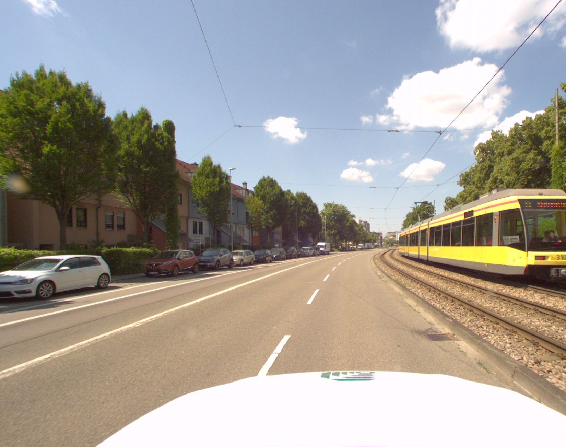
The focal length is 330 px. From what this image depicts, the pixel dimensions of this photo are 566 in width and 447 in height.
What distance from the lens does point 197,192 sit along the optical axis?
36479mm

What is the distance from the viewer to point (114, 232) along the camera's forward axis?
3050cm

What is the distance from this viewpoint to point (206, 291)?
39.9 feet

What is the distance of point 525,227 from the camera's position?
1360cm

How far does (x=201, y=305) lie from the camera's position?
921 cm

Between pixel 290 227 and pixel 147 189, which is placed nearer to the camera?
pixel 147 189

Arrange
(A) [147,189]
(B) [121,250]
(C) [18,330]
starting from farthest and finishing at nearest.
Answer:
(A) [147,189] → (B) [121,250] → (C) [18,330]

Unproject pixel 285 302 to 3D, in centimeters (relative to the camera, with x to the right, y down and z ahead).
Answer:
(13, 216, 928)

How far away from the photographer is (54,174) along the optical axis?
18409mm

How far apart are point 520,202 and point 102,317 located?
12137mm

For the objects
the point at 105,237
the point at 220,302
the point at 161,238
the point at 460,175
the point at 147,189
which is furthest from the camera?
the point at 460,175

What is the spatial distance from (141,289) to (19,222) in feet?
49.7

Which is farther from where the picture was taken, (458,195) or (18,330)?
(458,195)

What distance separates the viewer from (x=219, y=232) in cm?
4608

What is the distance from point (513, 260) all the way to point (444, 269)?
874 centimetres

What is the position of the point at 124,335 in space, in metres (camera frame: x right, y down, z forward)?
(-2.65, 1.93, 6.23)

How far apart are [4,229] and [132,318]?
19.7 metres

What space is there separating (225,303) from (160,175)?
18.6 meters

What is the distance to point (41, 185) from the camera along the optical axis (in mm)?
19551

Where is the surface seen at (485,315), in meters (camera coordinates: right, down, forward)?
(4.24, 1.90, 6.25)

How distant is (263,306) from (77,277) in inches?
356

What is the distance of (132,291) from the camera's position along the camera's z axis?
1402 cm

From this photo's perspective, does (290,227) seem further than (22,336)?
Yes
